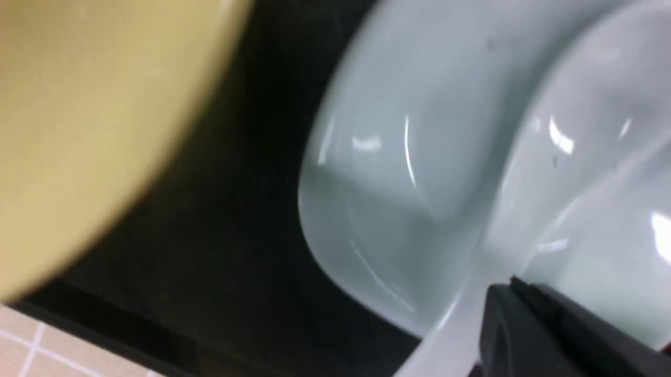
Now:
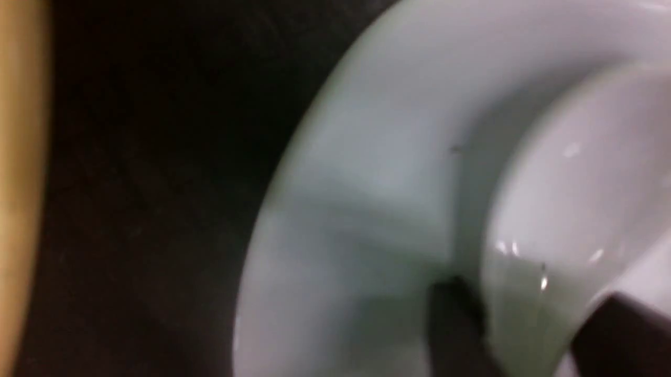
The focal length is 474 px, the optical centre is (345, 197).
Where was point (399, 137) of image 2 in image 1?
[433, 31]
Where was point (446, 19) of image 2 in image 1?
out of view
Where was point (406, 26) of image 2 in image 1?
out of view
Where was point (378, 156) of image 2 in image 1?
[415, 45]
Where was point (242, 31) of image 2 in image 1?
out of view
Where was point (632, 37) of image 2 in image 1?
out of view
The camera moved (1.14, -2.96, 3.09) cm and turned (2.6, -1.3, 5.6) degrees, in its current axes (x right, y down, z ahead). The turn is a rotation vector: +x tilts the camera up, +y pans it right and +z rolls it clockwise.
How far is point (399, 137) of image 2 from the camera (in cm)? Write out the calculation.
Match in image 1: (433, 31)
Lens distortion: small
With the camera's turn undone = (433, 31) rotated by (-2.6, 1.3, -5.6) degrees = (427, 46)
Disparity in y = 46 − 137 = -91 px
Pixels from centre = 46 − 197 = -151 px
Depth = (focal length × move down − pixels from centre × move ahead) / disparity = (474 × (-2.96) − (-151) × 3.09) / (-91) = (-1403.04 − (-466.59)) / (-91) = -936.45 / (-91) = 10.3 cm
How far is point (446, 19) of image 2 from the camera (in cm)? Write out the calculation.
Match in image 1: out of view, so can't triangulate
Depth by eye ≈ 9.8 cm
